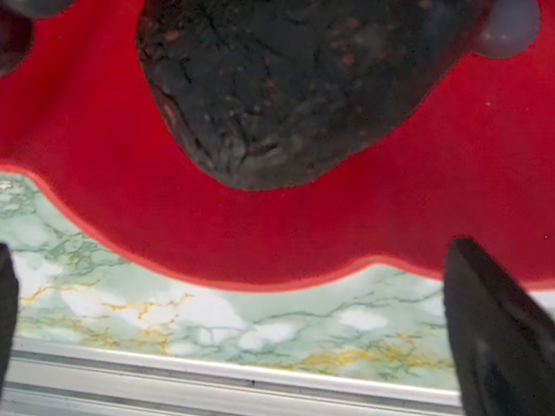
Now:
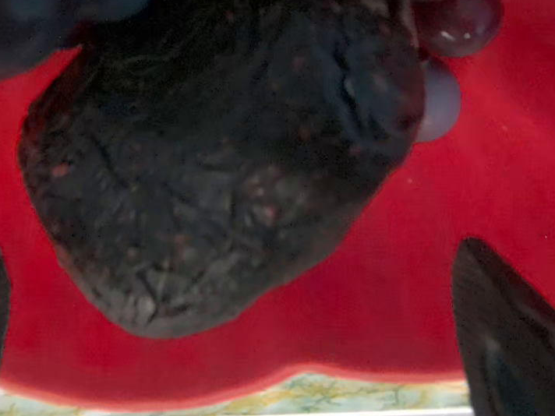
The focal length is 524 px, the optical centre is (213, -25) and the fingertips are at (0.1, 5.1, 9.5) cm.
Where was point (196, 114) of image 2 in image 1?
out of view
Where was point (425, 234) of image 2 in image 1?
[503, 154]
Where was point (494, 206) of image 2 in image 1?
out of view
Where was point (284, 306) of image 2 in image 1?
[364, 196]
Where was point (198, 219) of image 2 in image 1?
[286, 67]
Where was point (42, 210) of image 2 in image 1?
[155, 74]
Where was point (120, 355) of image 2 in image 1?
[211, 235]
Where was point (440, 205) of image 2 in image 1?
[518, 126]
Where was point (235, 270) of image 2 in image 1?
[317, 112]
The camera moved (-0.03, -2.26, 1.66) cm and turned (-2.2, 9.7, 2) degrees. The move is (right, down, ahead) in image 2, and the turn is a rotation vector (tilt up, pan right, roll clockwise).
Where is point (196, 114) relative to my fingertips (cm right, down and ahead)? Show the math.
Same point in image 1: out of view, so can't triangulate
Depth ≈ 7.6 cm
Right of the camera = (x − centre x) × depth / focal length = (196 − 213) × 7.6 / 524 = -0.2 cm
Down from the camera = (y − centre y) × depth / focal length = (114 − (-25)) × 7.6 / 524 = 2.0 cm
From the fingertips = (right, down, depth) − fingertips = (-0.2, 2.0, 7.6) − (0.1, 5.1, 9.5) = (-0.3, -3.1, -1.9) cm
Between the fingers? no
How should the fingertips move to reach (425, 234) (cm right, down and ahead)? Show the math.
Same point in image 1: (503, 154)
Lens distortion: small
Without the rotation = (503, 154) rotated by (2.2, -9.7, -2) degrees = (399, 112)
Parallax in y = 112 − 234 = -122 px
Pixels from centre = 112 − (-25) = 137 px
Depth = (focal length × move down − pixels from centre × move ahead) / parallax = (524 × (-2.26) − 137 × 1.66) / (-122) = (-1184.24 − 227.42) / (-122) = -1411.66 / (-122) = 11.6 cm
Right of the camera ≈ 4.7 cm
Down from the camera ≈ 5.4 cm
From the fingertips = (right, down, depth) − fingertips = (4.7, 5.4, 11.6) − (0.1, 5.1, 9.5) = (4.6, 0.3, 2.1) cm
Between the fingers? no
